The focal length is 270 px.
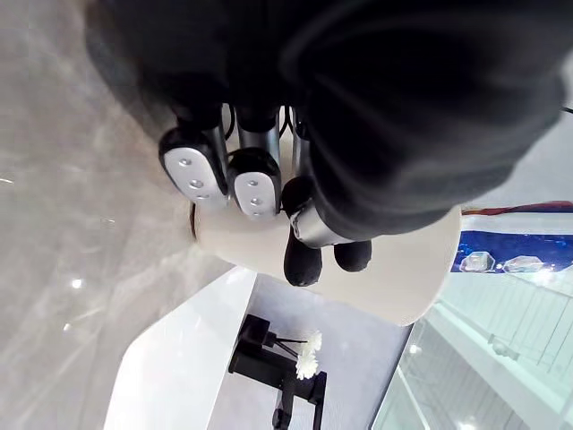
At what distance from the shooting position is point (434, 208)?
0.063 m

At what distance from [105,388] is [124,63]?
13.9 centimetres

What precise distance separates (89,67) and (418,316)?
172mm

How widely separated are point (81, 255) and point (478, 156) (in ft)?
0.384

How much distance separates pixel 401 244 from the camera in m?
0.144

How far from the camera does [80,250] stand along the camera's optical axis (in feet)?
0.299

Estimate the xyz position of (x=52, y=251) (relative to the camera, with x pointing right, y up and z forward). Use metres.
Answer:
(-0.072, -0.008, 0.081)

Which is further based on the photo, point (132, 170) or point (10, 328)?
point (132, 170)

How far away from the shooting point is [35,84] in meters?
0.063

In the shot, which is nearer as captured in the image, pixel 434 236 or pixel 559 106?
pixel 559 106

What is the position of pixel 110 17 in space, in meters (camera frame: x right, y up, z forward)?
(-0.050, 0.058, 0.074)

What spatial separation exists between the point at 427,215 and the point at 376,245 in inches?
3.15

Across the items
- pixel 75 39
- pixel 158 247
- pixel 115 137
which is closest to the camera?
pixel 75 39

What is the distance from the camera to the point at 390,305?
14.5 centimetres

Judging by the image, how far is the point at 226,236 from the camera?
163 mm

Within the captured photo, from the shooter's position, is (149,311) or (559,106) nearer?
(559,106)

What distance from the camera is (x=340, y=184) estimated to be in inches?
2.42

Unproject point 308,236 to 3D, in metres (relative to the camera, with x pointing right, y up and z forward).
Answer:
(0.007, -0.004, 0.100)

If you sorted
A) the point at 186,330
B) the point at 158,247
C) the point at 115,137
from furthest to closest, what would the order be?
1. the point at 186,330
2. the point at 158,247
3. the point at 115,137

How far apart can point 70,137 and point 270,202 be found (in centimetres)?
6.8

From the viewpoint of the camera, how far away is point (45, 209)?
0.245 ft

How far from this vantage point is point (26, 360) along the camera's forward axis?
8.1cm

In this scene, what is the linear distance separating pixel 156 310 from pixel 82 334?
0.051m
